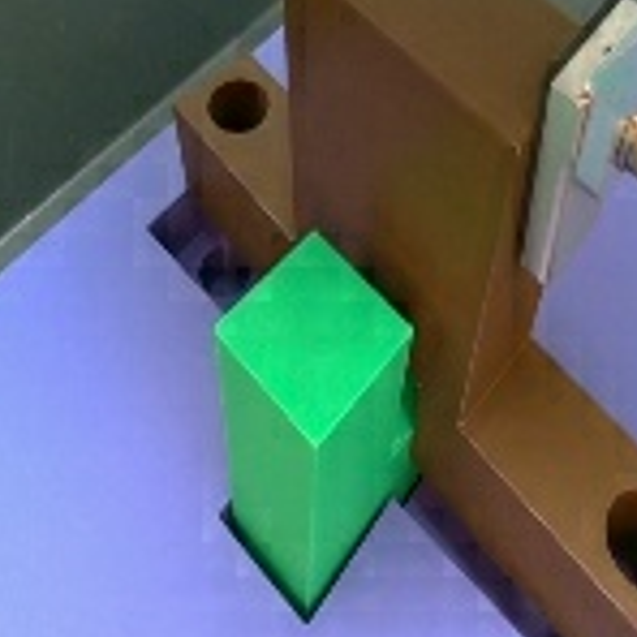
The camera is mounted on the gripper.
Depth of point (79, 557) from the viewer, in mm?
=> 186 mm
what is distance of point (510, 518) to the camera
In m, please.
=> 0.161 m
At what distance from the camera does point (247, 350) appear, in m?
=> 0.140 m
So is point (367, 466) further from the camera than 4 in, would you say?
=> yes
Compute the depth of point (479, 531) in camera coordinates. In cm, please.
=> 17.7 cm
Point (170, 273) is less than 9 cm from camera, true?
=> no
